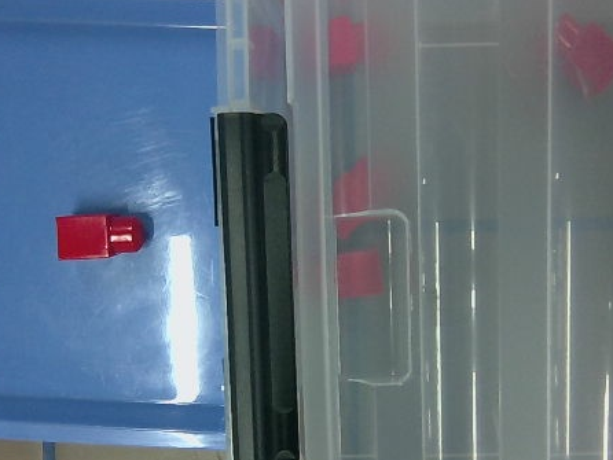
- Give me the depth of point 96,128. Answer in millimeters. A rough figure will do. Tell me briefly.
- Approximately 472 mm.
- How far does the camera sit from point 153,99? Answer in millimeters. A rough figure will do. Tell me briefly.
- 471 mm from the camera.
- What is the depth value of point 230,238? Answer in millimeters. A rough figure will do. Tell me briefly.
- Approximately 297 mm.
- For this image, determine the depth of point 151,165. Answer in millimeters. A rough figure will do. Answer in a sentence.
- The depth is 474 mm.
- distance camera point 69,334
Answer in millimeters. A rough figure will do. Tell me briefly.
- Approximately 480 mm.
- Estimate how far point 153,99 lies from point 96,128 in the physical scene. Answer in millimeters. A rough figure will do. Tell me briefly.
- Approximately 47 mm.
